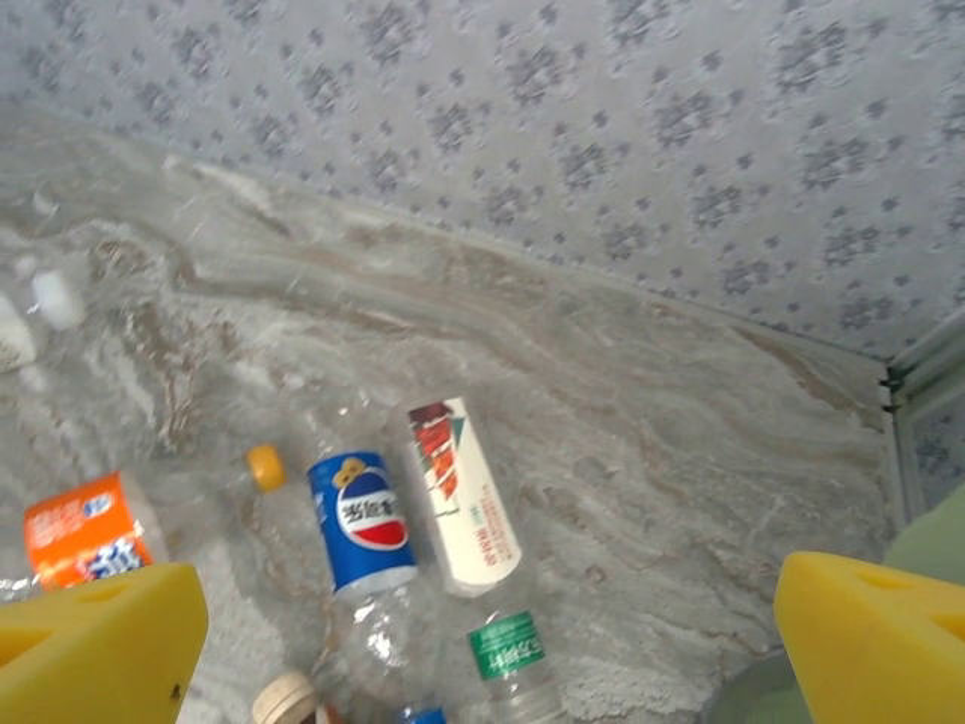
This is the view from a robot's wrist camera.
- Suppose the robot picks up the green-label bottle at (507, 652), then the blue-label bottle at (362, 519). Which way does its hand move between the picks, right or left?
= left
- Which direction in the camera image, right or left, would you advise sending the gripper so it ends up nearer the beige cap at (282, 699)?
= left
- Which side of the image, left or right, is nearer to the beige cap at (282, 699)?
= left
